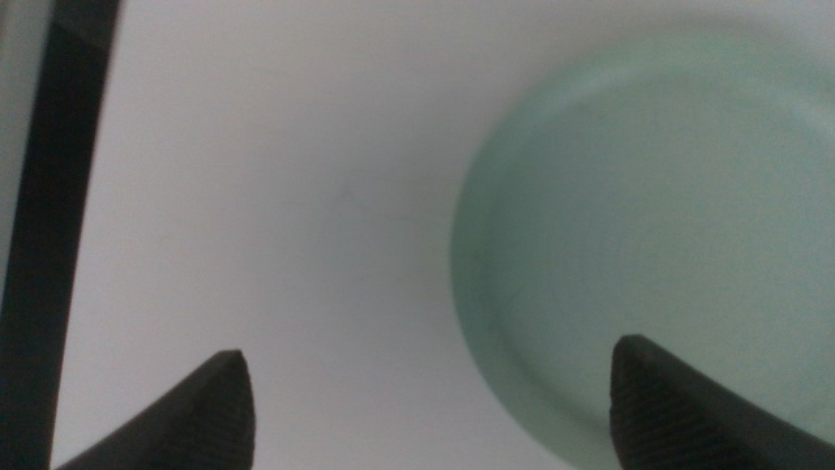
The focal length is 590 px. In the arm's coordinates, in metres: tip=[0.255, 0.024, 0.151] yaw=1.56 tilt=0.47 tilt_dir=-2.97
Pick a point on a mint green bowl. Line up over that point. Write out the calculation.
Mint green bowl: at (645, 217)
Where the gripper would land: (463, 329)
Offset right in the picture ≈ 0.078 m
Offset up in the picture ≈ 0.043 m
Picture right, in the arm's axes = (cos(yaw), sin(yaw)) = (cos(1.56), sin(1.56)) = (0.011, 1.000)
Picture up, in the arm's axes = (-sin(yaw), cos(yaw)) = (-1.000, 0.011)
Move = offset right × picture right + offset up × picture up = 0.078 × (0.011, 1.000) + 0.043 × (-1.000, 0.011) = (-0.042, 0.078) m
Goal = tip + move = (0.255, 0.024) + (-0.042, 0.078) = (0.213, 0.102) m
Distance to move = √((-0.042)² + 0.078²) = 0.089 m
Lined up already (within 0.02 m)? 0.089 ≥ 0.02, so no
